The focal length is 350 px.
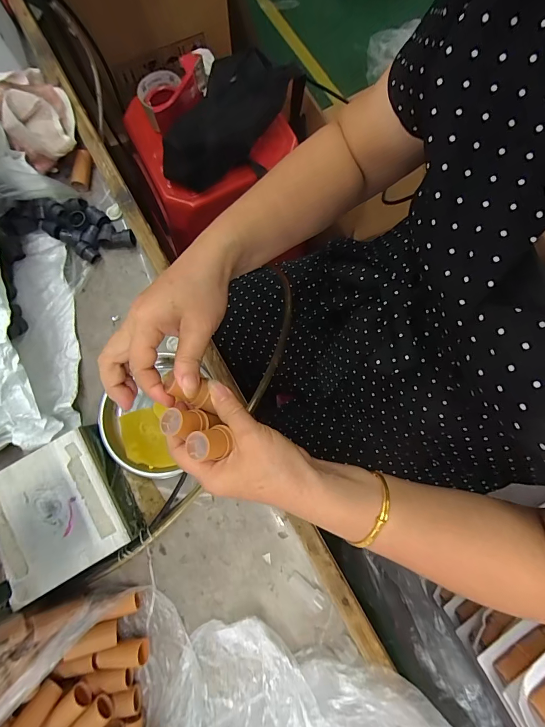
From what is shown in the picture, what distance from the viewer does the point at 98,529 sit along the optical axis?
0.326 m

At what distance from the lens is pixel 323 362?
1.491ft

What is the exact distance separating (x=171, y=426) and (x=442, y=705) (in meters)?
0.648

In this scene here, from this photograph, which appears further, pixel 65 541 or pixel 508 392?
pixel 65 541

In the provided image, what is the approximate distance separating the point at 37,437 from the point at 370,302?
356 millimetres

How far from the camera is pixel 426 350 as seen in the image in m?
0.305

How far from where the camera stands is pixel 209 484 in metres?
0.258

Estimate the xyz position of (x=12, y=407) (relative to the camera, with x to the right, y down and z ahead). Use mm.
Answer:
(-250, 41, 321)

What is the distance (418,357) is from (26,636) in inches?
16.47

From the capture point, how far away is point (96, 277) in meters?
0.415

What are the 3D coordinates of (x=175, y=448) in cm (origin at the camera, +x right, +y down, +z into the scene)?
(-7.7, 6.6, 27.3)

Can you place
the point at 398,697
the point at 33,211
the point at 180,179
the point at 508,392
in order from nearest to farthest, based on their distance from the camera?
the point at 508,392 → the point at 398,697 → the point at 33,211 → the point at 180,179

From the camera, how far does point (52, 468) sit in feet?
1.095

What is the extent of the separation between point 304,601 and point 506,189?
0.386 metres

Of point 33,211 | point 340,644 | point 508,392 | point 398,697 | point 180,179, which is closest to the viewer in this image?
point 508,392

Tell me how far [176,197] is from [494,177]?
0.573 metres

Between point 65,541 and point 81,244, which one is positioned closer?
point 65,541

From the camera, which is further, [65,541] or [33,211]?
[33,211]

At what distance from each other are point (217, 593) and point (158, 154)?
705 mm

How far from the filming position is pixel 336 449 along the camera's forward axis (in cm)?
46.8

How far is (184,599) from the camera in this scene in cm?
36.3

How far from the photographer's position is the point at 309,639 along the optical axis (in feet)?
1.184

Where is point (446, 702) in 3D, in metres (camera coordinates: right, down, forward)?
(0.261, 0.511, 0.566)
